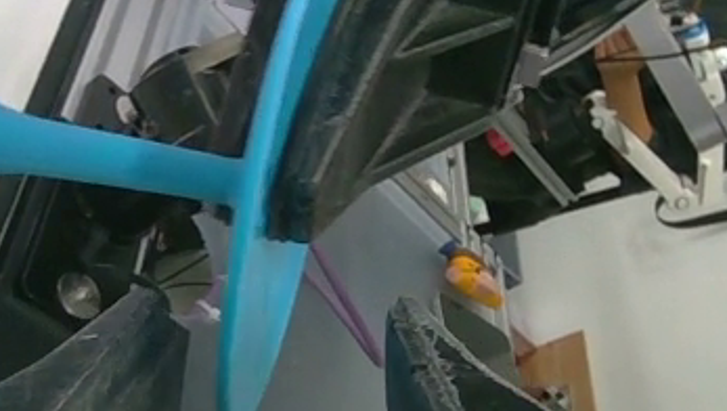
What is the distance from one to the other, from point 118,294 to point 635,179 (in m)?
1.47

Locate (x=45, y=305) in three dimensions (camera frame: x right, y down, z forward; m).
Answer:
(-0.178, 0.056, 0.497)

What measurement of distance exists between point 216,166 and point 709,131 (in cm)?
78.3

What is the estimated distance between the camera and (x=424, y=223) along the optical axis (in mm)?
991

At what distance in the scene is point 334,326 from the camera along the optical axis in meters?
0.75

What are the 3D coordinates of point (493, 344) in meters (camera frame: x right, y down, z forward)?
(0.137, 0.149, 0.983)

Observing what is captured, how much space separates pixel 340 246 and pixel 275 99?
68.3 centimetres

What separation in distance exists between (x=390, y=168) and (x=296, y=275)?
0.123ft

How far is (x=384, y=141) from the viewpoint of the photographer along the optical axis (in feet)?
0.60

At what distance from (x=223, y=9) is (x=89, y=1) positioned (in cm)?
17.8

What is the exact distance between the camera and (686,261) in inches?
110.09

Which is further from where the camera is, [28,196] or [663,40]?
[663,40]

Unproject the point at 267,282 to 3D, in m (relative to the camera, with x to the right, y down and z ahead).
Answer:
(-0.016, 0.013, 0.148)

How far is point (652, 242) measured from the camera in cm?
291.6

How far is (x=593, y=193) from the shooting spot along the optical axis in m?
1.93

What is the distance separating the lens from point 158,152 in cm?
14.8

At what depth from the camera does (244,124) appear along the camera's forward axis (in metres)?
0.16

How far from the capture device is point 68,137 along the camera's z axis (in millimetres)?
146

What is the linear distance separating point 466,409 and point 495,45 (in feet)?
0.41
